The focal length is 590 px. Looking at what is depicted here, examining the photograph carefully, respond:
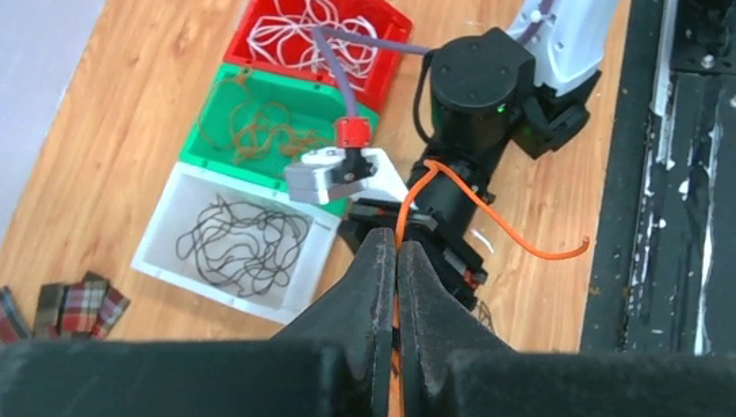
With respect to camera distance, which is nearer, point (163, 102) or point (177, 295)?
point (177, 295)

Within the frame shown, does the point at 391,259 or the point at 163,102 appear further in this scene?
the point at 163,102

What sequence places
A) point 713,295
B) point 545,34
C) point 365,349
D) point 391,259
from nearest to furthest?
point 365,349 < point 391,259 < point 545,34 < point 713,295

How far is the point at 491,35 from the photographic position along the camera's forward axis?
0.379 m

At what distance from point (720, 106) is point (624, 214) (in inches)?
5.95

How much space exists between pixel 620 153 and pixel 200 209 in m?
0.461

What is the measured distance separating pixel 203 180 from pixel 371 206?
0.283 meters

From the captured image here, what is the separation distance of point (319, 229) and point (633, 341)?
32.4 cm

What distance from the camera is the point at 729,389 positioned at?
33 millimetres

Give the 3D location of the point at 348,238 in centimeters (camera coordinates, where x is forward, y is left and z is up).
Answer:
(41.6, 1.3, -2.1)

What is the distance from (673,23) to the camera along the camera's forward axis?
1.996 feet

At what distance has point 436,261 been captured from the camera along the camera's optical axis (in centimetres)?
39.9

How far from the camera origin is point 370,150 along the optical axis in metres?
0.383

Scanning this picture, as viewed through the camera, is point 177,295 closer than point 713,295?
No

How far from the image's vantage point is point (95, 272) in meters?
0.714

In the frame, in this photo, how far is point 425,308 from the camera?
0.096m

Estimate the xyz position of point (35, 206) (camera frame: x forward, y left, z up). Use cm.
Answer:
(76.4, 42.3, 0.4)

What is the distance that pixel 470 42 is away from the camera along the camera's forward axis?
37.9cm

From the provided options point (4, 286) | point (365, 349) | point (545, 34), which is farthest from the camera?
point (4, 286)

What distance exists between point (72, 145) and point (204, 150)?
0.786 feet

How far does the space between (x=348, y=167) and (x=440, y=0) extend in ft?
1.345

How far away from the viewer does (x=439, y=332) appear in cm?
8.6

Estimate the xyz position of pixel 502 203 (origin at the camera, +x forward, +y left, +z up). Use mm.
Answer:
(610, -142, 5)
